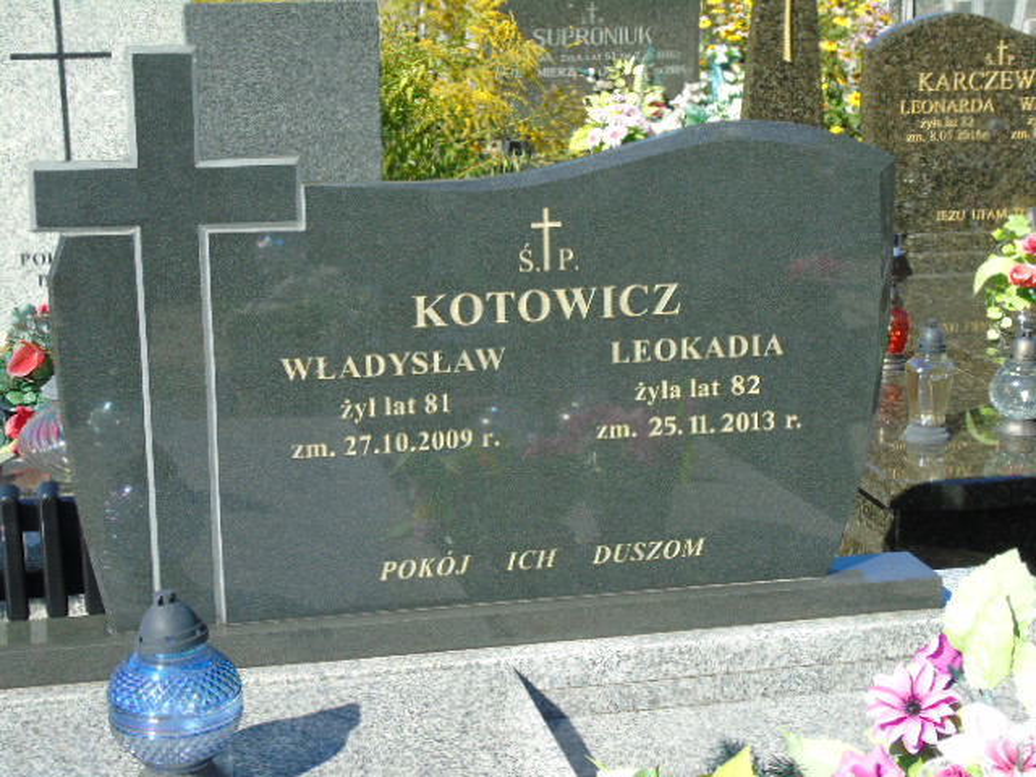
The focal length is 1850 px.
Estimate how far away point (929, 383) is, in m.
3.571
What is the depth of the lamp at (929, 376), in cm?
362.0
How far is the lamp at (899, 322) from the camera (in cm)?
420.0
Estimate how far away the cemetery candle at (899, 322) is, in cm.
420.0
